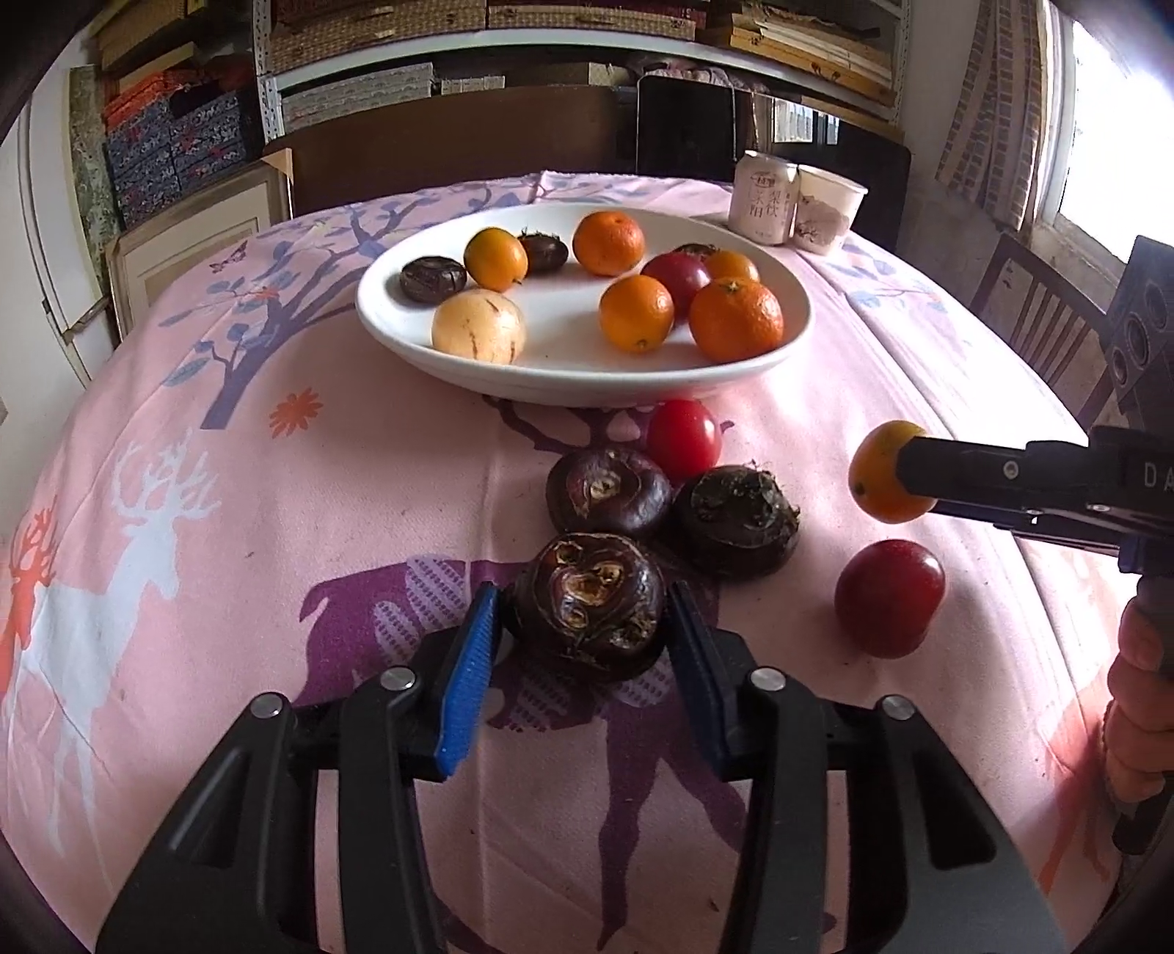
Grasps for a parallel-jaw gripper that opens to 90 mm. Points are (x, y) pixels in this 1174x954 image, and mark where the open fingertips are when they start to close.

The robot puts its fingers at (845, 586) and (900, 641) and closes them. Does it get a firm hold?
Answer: No

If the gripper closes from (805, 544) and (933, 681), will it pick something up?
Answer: Yes

